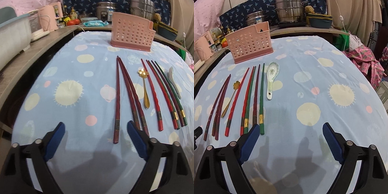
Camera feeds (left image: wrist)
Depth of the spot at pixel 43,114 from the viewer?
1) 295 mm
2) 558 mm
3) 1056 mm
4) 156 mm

4

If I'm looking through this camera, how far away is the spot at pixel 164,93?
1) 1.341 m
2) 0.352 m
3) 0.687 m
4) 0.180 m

4

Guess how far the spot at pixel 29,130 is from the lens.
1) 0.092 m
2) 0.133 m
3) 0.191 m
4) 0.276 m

2

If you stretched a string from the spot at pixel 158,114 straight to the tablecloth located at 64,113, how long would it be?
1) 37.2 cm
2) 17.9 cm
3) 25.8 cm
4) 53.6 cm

2

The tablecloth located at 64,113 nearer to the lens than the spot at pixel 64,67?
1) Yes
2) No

1

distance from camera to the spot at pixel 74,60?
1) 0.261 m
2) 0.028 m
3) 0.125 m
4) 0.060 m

1

